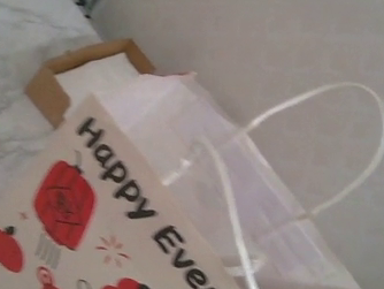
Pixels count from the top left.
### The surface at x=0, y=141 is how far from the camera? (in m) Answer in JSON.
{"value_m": 0.515}

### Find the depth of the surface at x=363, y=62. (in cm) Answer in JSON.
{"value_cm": 63.1}

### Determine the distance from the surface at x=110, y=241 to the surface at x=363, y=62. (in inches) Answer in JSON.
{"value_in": 19.4}

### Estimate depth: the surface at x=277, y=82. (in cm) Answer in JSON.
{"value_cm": 70.3}

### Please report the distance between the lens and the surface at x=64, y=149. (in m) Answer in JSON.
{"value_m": 0.271}

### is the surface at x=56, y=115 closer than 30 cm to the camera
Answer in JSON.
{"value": false}

